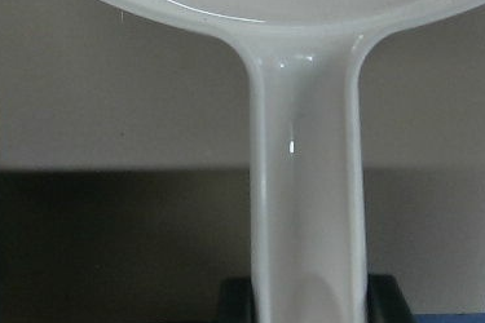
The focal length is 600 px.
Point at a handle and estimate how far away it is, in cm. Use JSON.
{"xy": [307, 181], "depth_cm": 16.8}
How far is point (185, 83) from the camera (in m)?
0.267
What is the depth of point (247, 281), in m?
0.153
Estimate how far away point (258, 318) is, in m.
0.152
